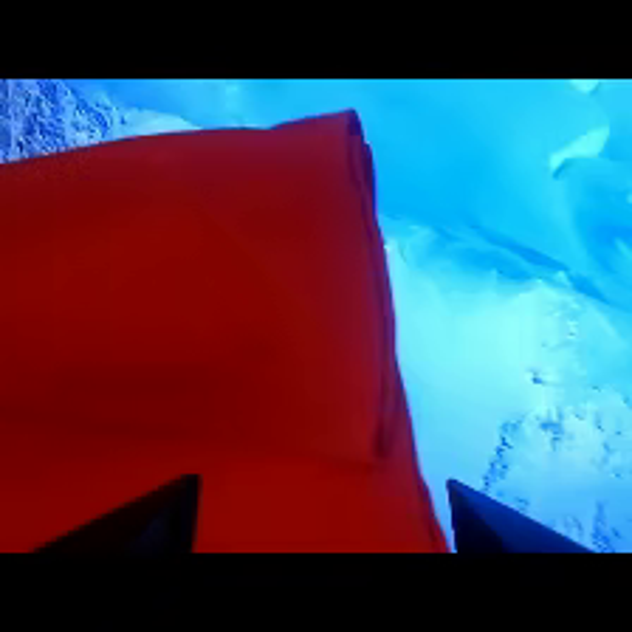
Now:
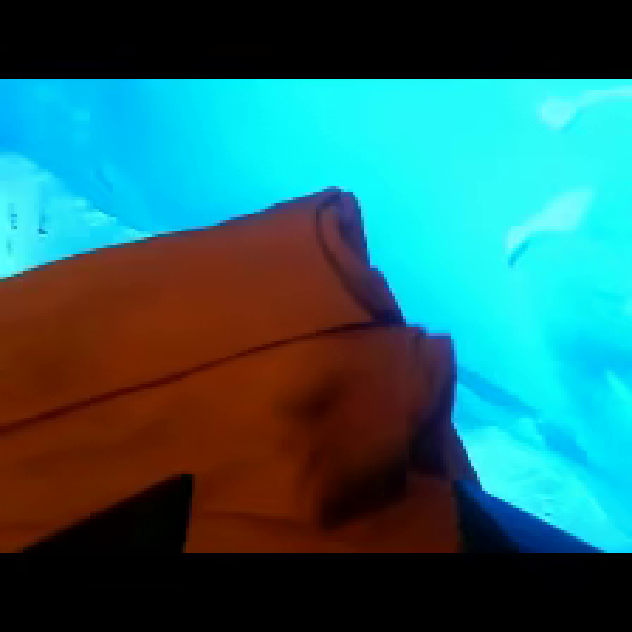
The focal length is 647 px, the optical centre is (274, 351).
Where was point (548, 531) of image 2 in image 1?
on the gripper
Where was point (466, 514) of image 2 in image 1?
on the gripper
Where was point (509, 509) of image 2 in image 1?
on the gripper
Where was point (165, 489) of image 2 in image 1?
on the gripper
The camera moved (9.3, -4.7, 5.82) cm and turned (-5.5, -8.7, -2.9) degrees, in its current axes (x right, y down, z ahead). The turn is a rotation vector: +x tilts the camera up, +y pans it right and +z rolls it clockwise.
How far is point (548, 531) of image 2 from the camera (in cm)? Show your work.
In image 1: it moves with the camera, so can't triangulate
Depth ≈ 12.6 cm
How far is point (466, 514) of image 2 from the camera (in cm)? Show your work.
In image 1: it moves with the camera, so can't triangulate
Depth ≈ 14.7 cm
